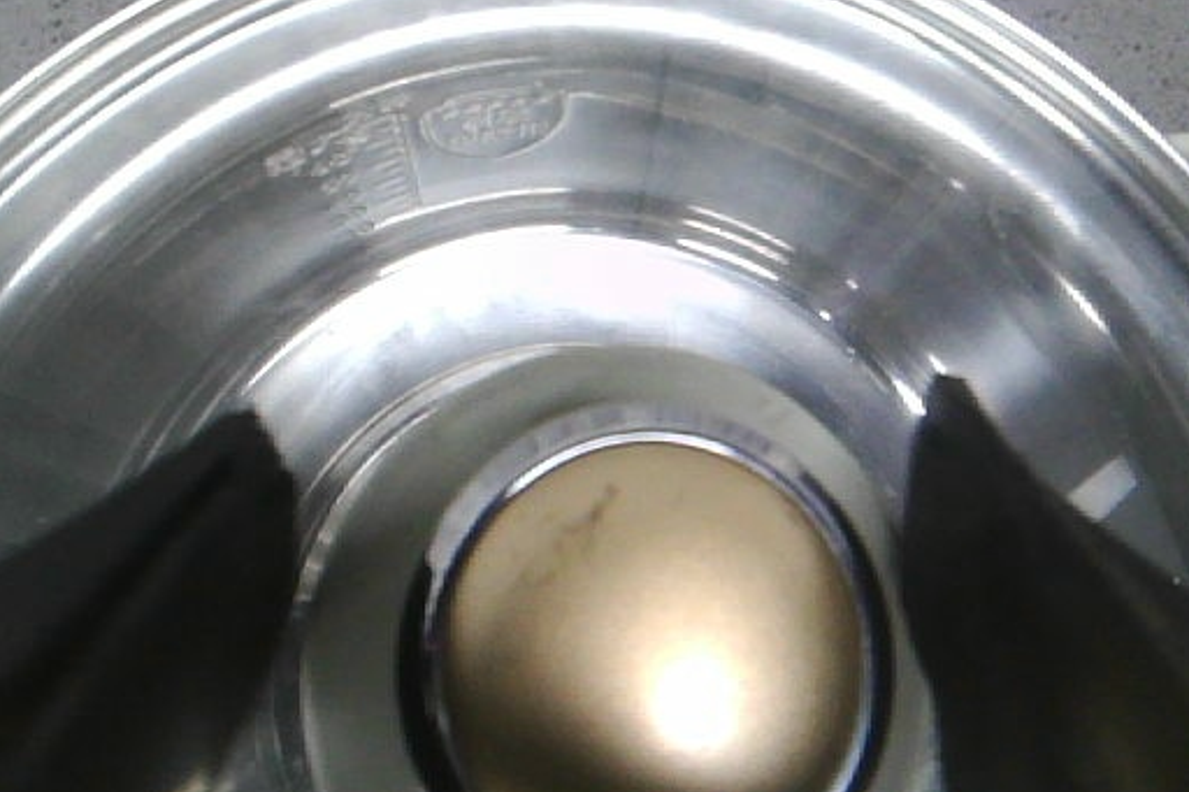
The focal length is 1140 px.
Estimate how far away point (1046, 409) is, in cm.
20.7
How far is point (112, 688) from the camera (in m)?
0.08
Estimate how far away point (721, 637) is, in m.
0.10
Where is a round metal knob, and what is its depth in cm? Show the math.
Location: (651, 642)
Edges: (437, 653), (860, 653)
Size in pixels = 860 − 437 = 423 px
Real size ≈ 3.8 cm
Distance = focal length × real size / size in pixels = 1140 × 3.8 / 423 = 10.2 cm
